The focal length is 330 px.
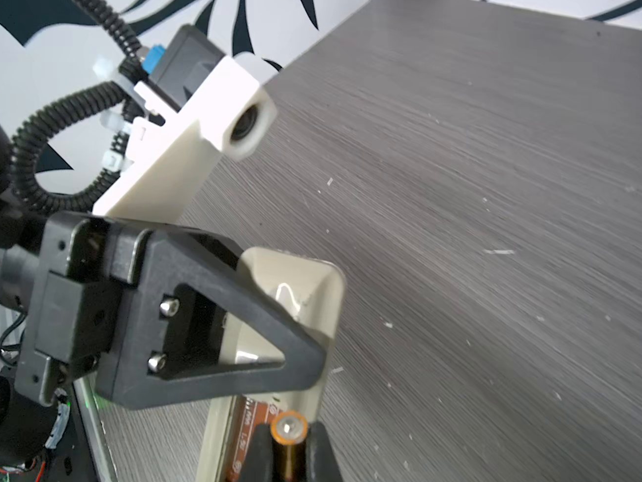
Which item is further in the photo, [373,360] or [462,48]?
[462,48]

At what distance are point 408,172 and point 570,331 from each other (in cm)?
20.1

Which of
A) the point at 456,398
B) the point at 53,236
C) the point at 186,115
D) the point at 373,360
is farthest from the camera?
the point at 373,360

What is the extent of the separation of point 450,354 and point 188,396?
0.22 m

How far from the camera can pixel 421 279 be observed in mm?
311

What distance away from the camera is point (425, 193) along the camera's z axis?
36.3cm

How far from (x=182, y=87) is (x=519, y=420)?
0.935ft

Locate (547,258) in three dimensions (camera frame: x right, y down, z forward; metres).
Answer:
(0.190, 0.014, 0.301)

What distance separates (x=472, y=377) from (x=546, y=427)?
0.05m

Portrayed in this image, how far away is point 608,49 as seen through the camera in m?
0.42

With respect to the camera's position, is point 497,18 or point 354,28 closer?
point 497,18

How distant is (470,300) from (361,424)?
0.13 meters

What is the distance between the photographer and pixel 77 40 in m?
0.42

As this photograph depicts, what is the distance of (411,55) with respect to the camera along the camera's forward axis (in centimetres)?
50.5

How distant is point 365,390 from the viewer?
0.883ft

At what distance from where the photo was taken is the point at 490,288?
296 millimetres

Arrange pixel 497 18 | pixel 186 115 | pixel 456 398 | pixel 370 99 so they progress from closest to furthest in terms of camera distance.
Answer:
pixel 186 115
pixel 456 398
pixel 370 99
pixel 497 18

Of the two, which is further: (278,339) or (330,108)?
(330,108)

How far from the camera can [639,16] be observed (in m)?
0.46

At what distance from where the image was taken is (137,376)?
0.387 ft

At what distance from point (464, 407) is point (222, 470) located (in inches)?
7.33

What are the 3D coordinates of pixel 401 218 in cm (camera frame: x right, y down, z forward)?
(8.1, -2.1, 35.2)

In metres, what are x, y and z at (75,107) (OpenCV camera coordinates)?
(-0.105, -0.054, 0.133)
